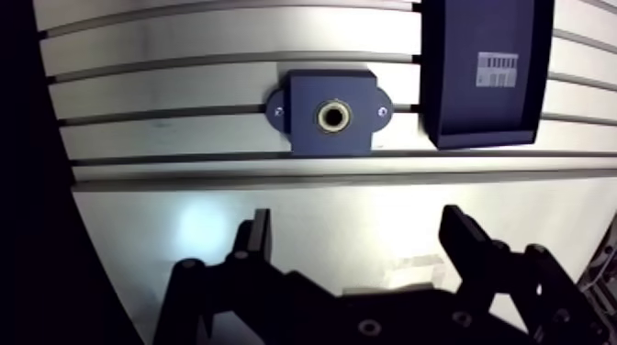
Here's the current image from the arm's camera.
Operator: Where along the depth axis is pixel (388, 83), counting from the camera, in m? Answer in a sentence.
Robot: The depth of pixel (388, 83) is 0.315 m.
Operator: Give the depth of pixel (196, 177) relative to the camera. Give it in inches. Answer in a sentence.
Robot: The depth of pixel (196, 177) is 14.3 in.
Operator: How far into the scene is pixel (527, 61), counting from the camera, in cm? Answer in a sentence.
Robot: Looking through the camera, pixel (527, 61) is about 29.3 cm away.
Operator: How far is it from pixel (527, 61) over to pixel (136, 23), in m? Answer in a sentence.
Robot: Going straight from pixel (527, 61) to pixel (136, 23) covers 0.385 m.
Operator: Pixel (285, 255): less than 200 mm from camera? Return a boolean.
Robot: False
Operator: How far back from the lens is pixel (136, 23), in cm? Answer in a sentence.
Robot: Pixel (136, 23) sits 27.4 cm from the camera.
